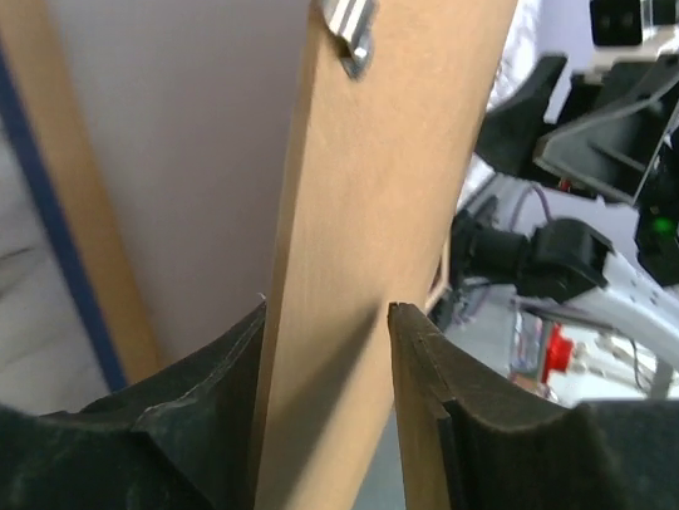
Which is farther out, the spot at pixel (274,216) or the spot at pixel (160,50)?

My answer is the spot at pixel (274,216).

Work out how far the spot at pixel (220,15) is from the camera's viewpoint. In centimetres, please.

Approximately 21.0 cm.

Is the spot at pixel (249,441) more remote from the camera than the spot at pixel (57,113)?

No.

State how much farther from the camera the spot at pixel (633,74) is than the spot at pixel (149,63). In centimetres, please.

Close to 14.2 cm.

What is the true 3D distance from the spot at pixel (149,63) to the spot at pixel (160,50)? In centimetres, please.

About 0.7 cm, straight-line.

